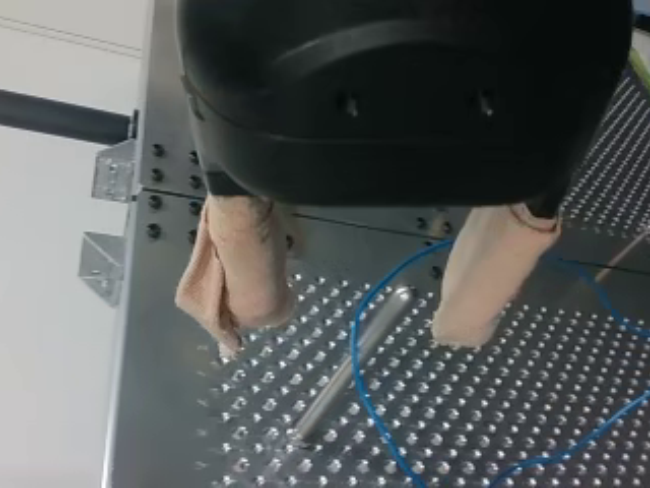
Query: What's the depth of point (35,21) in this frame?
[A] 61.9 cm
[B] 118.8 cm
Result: [A]
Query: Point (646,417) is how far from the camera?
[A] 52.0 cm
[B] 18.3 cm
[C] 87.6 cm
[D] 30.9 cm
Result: [A]
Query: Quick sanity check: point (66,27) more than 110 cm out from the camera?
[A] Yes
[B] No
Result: [B]
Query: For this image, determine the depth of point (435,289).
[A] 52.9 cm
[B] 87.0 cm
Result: [A]
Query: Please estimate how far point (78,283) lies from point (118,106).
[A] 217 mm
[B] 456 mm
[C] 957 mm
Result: [A]
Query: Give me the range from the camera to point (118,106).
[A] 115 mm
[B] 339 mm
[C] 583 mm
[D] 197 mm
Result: [C]
